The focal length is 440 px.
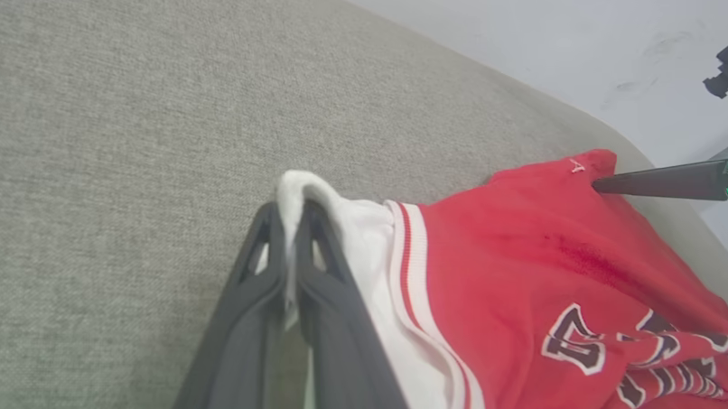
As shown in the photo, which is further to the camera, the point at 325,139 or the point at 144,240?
the point at 325,139

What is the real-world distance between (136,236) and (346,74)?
6.75 inches

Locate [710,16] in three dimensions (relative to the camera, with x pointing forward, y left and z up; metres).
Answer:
(0.763, -0.572, 0.312)

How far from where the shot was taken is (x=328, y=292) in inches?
3.00

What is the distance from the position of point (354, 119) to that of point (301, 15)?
9.8 centimetres

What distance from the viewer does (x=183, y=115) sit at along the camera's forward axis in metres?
0.17

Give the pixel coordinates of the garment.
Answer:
[548,267]

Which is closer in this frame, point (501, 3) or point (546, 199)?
point (546, 199)

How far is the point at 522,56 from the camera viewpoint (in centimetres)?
71.4

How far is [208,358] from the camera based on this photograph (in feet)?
0.21

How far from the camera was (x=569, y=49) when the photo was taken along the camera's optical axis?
731 mm

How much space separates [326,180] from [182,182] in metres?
0.06

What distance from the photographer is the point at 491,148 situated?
0.31m

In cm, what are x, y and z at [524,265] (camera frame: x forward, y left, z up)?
(23.0, -7.8, -3.0)

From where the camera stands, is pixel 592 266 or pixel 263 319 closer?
pixel 263 319

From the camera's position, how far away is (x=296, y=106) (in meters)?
0.21

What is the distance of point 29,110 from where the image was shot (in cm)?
13.1

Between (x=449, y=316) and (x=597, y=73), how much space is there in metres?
0.77
